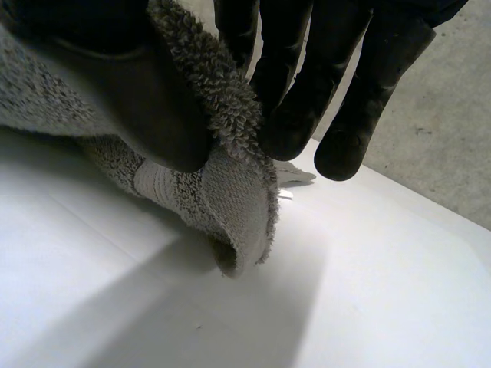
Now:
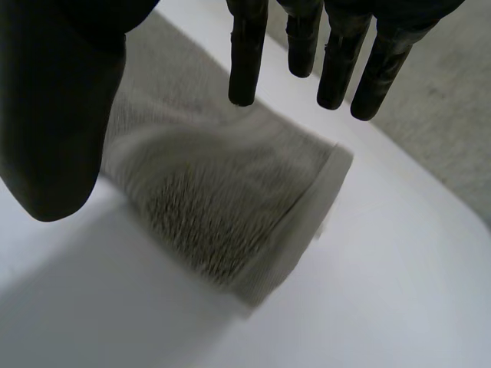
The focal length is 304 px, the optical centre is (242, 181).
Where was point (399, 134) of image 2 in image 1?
[399, 174]
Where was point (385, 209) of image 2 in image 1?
[419, 250]
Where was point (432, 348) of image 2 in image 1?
out of view
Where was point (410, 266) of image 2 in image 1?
[468, 306]
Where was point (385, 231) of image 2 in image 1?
[429, 274]
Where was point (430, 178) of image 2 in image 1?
[442, 209]
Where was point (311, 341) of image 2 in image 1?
out of view
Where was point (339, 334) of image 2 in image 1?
out of view
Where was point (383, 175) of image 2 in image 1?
[402, 216]
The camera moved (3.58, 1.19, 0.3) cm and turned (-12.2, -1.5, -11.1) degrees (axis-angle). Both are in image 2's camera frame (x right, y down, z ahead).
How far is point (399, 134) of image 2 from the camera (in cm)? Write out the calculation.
Same point in image 1: (399, 174)
Lens distortion: small
With the camera's turn undone = (399, 174) rotated by (12.2, 1.5, 11.1) degrees = (417, 140)
Parallax in x = 417 - 399 = 18 px
Pixels from centre = 417 - 242 = 175 px
Depth = (focal length * move right - pixels from centre * move ahead) / parallax = (304 * 3.58 - 175 * 0.3) / 18 = (1088.32 - 52.5) / 18 = 1035.82 / 18 = 57.5 cm
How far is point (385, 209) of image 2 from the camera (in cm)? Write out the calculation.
Same point in image 1: (419, 250)
Lens distortion: small
With the camera's turn undone = (419, 250) rotated by (12.2, 1.5, 11.1) degrees = (413, 218)
Parallax in x = 413 - 385 = 28 px
Pixels from centre = 413 - 242 = 171 px
Depth = (focal length * move right - pixels from centre * move ahead) / parallax = (304 * 3.58 - 171 * 0.3) / 28 = (1088.32 - 51.3) / 28 = 1037.02 / 28 = 37.0 cm
